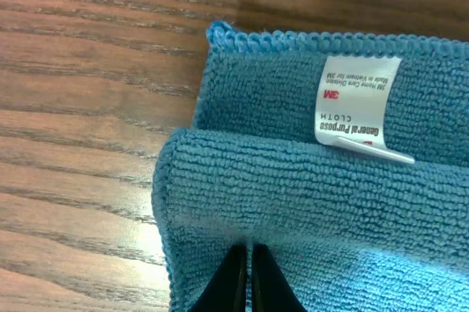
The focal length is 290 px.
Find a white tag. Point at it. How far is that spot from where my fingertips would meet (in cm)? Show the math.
Where the fingertips would meet: pixel (244, 260), depth ≈ 9.5 cm
White tag: pixel (357, 78), depth ≈ 7.9 cm
Ahead = object depth − fingertip depth = 7.9 − 9.5 = -1.6 cm
Right of the fingertips ≈ 3.1 cm
Down from the fingertips ≈ -5.6 cm
Total distance = √(ahead² + right² + down²) = √((-1.6)² + 3.1² + (-5.6)²) = 6.6 cm
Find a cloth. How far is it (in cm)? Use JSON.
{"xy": [395, 238], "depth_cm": 8.0}
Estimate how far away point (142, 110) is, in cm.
8.9
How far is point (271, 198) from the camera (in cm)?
8.0
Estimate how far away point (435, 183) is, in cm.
7.6
